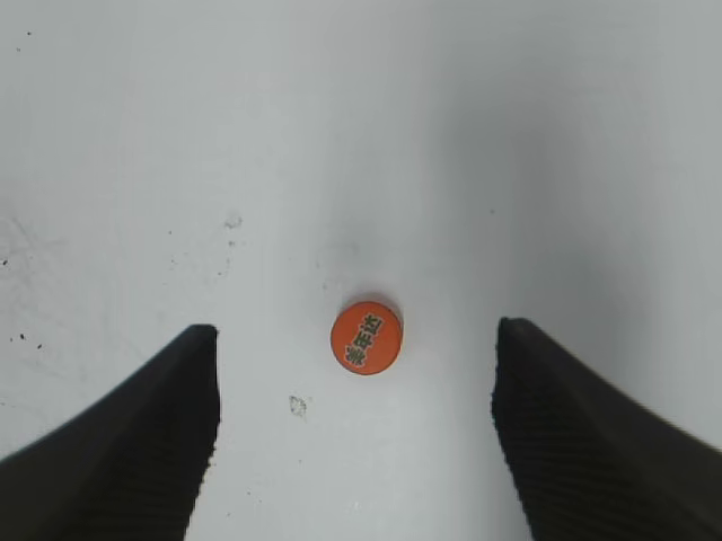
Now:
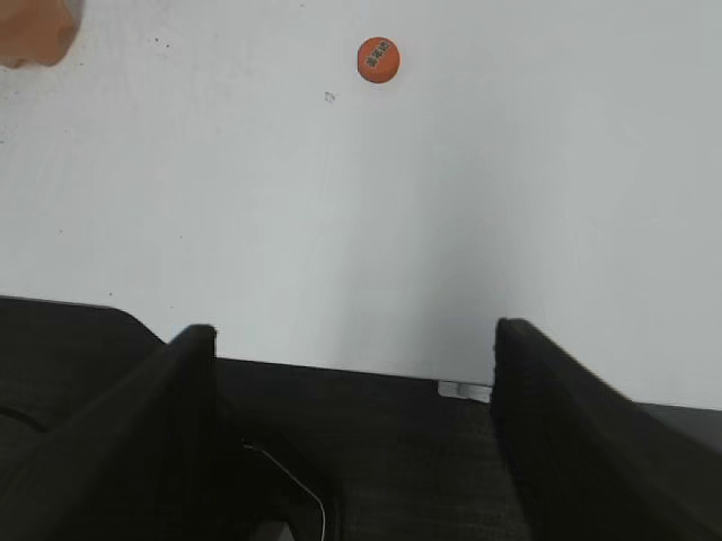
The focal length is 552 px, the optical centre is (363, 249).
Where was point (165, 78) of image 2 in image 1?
[45, 403]
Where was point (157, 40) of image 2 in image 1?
[21, 338]
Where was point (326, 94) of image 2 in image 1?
[292, 399]
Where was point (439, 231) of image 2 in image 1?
out of view
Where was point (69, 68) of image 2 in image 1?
out of view
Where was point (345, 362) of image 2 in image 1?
out of view
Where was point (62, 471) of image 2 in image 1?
on the gripper
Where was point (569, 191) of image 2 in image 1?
out of view
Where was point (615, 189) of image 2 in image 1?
out of view
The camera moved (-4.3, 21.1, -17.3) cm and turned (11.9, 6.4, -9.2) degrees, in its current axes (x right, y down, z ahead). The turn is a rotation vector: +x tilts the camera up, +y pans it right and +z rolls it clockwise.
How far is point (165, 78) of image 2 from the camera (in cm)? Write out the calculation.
Same point in image 1: (45, 403)
Lens distortion: small
Corrected for the turn = (45, 403) rotated by (-11.9, -6.4, 9.2) degrees = (-108, 485)
Shift in y = 485 - 78 = 407 px
Pixels from centre = 485 - 249 = 236 px
Depth = (focal length * move down - pixels from centre * move ahead) / shift = (552 * 21.1 - 236 * (-17.3)) / 407 = (11647.2 - (-4082.8)) / 407 = 15730 / 407 = 38.6 cm
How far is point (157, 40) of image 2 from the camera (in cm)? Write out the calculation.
Same point in image 1: (21, 338)
Lens distortion: small
Corrected for the turn = (21, 338) rotated by (-11.9, -6.4, 9.2) degrees = (-113, 404)
Shift in y = 404 - 40 = 364 px
Pixels from centre = 404 - 249 = 155 px
Depth = (focal length * move down - pixels from centre * move ahead) / shift = (552 * 21.1 - 155 * (-17.3)) / 364 = (11647.2 - (-2681.5)) / 364 = 14328.7 / 364 = 39.4 cm
